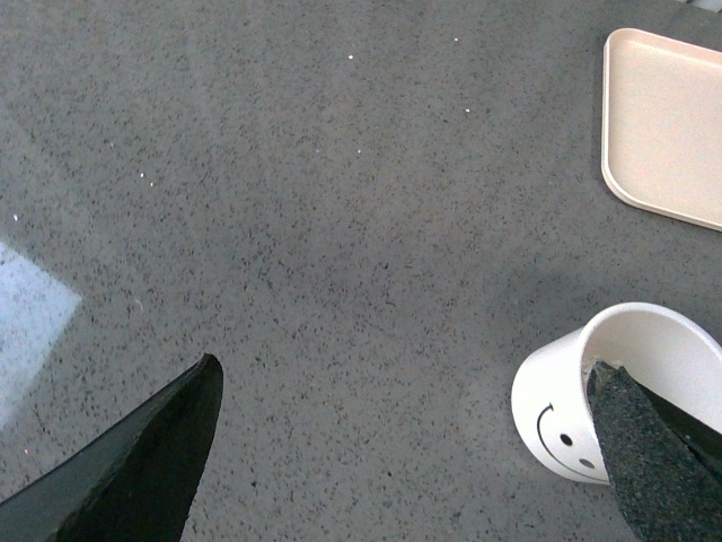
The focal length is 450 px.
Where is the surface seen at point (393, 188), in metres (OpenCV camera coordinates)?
(0.025, -0.069, 0.346)

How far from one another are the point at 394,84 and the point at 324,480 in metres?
0.317

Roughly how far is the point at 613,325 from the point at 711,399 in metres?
0.062

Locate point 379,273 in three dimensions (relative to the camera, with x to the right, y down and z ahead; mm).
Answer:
(14, -3, 317)

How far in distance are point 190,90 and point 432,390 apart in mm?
295

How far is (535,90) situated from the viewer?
0.410 m

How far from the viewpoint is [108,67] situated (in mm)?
358

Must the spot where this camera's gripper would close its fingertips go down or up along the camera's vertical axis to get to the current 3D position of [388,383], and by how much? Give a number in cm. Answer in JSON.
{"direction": "down", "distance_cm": 4.6}

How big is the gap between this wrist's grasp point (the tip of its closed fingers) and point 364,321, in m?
0.201

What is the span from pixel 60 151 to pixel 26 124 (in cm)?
3.7

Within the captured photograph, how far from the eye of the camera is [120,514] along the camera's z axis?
0.215ft

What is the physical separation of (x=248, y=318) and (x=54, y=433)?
12.4 centimetres

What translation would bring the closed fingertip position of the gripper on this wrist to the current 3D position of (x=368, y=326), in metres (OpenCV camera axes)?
(-0.003, 0.011, 0.200)

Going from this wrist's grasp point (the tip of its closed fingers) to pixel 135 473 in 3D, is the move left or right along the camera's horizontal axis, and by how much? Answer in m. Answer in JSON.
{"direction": "left", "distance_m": 0.043}

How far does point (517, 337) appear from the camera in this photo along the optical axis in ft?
1.030

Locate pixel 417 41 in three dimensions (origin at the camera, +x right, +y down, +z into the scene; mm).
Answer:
(54, -219, 415)

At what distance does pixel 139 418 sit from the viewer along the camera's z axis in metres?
0.077

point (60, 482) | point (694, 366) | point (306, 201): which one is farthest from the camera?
point (306, 201)

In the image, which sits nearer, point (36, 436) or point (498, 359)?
point (36, 436)

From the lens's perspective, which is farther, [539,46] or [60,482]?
[539,46]

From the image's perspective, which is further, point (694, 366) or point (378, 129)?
point (378, 129)

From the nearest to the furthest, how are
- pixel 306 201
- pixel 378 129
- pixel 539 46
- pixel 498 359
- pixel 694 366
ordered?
pixel 694 366 → pixel 498 359 → pixel 306 201 → pixel 378 129 → pixel 539 46

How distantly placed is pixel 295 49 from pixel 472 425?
0.337 m

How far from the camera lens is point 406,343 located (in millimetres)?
301

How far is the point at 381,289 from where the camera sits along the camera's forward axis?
0.313m

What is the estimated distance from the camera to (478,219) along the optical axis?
0.346 metres

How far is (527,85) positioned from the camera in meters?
0.411
